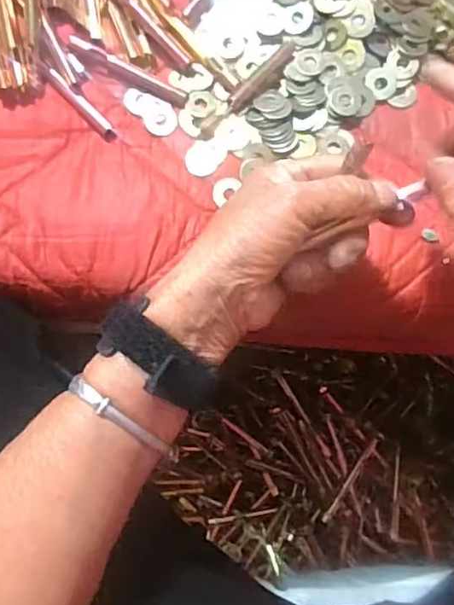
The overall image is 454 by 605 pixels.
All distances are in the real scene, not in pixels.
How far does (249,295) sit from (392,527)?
1.539 ft

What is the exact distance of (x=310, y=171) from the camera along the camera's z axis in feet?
1.058

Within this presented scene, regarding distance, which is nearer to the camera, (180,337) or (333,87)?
(180,337)

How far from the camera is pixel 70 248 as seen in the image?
14.67 inches

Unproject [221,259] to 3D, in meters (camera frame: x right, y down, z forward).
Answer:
(-0.003, -0.021, 0.288)

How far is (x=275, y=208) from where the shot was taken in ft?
0.944

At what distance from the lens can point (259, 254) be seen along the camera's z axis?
289 mm

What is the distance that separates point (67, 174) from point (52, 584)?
241mm

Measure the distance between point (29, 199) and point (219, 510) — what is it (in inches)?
16.57

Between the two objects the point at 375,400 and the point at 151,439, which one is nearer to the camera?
the point at 151,439

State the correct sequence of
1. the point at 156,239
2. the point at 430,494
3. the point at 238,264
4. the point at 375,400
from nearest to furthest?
the point at 238,264 → the point at 156,239 → the point at 375,400 → the point at 430,494

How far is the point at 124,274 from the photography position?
1.226 feet

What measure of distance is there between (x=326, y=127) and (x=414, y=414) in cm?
41.3

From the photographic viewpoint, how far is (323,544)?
2.122ft

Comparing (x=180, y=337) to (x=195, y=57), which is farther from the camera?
(x=195, y=57)

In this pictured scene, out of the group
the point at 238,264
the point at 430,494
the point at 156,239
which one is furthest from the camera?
the point at 430,494

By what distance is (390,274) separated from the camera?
1.259 feet

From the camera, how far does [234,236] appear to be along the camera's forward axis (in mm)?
288

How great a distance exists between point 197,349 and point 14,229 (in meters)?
0.159

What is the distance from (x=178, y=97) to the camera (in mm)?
399

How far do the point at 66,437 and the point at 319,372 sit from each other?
41.7 centimetres

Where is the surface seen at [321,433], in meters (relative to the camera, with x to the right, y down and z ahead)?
(0.098, 0.137, 0.630)

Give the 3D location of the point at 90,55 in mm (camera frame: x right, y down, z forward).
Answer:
(-92, -166, 393)
